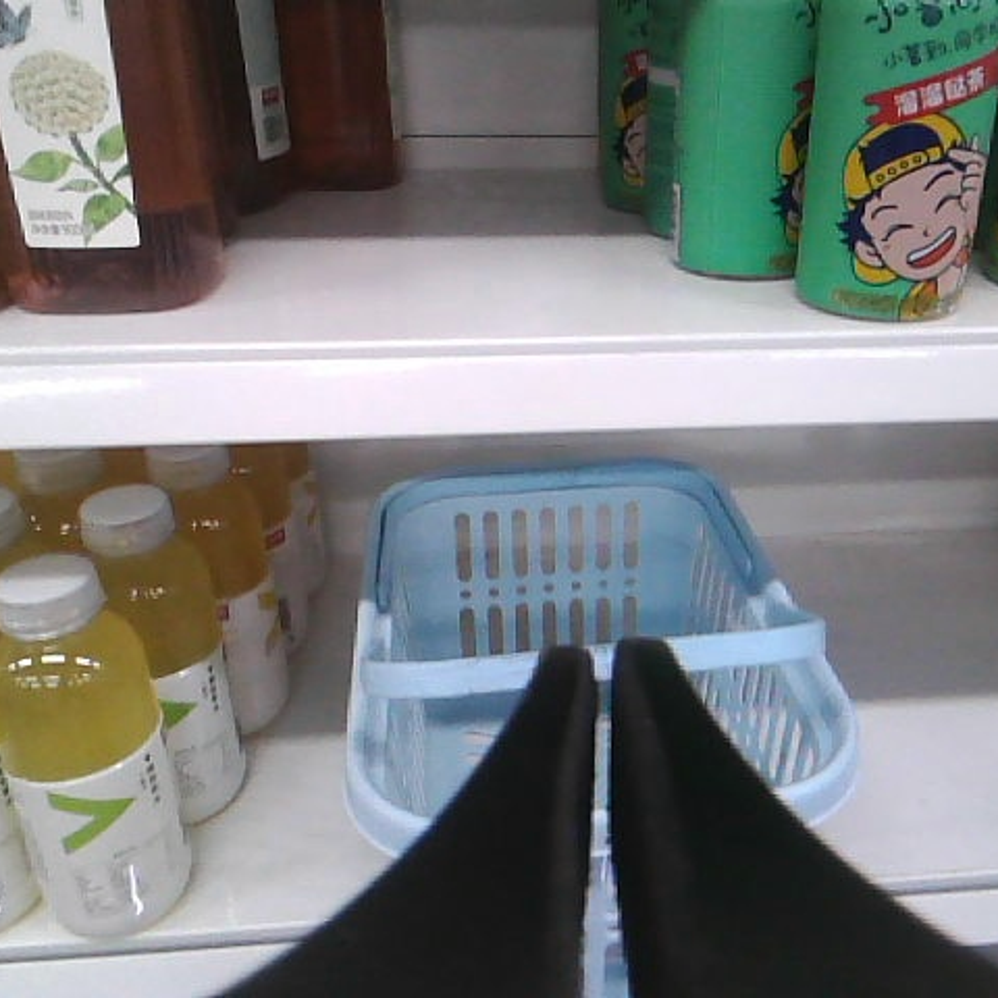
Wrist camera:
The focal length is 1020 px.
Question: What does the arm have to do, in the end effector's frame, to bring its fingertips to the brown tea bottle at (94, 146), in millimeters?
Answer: Left 173 millimeters / up 40 millimeters / forward 280 millimeters

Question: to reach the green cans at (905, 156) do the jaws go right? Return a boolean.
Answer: True

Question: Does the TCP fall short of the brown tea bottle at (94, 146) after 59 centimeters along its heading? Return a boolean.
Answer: False

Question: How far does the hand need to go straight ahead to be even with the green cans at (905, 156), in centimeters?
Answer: ~27.3 centimeters

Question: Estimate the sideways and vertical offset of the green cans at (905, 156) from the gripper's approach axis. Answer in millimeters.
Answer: Right 112 millimeters / up 37 millimeters

